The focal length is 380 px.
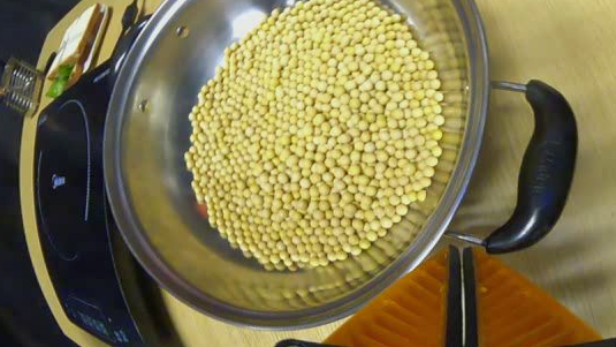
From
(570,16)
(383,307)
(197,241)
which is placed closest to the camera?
(383,307)

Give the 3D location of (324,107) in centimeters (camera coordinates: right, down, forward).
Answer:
(1.0, -4.5, 22.5)

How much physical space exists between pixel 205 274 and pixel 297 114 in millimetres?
131

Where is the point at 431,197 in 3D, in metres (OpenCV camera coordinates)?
(0.060, 0.015, 0.176)

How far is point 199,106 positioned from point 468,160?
0.727 ft

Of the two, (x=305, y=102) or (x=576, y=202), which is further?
(x=305, y=102)

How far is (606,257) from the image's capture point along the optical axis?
0.438 feet

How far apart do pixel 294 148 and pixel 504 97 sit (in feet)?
0.429

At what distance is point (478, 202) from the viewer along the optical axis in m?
0.172

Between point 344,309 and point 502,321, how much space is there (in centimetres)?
6.9

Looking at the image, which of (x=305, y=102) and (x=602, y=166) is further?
(x=305, y=102)

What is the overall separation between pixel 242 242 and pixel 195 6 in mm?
199

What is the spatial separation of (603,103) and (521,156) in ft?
0.189

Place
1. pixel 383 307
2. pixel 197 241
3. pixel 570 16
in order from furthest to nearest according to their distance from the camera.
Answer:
pixel 197 241 → pixel 570 16 → pixel 383 307

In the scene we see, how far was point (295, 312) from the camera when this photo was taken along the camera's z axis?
0.540 feet

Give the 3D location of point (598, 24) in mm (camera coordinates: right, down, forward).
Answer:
(163, -94, 146)

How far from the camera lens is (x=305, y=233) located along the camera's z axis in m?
0.216

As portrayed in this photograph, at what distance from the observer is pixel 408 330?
0.315 feet

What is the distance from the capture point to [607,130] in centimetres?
14.0

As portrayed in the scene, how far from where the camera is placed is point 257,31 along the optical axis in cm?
26.7

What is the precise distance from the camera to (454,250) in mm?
131

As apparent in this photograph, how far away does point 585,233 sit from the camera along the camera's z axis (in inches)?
5.56

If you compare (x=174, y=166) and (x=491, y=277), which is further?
(x=174, y=166)
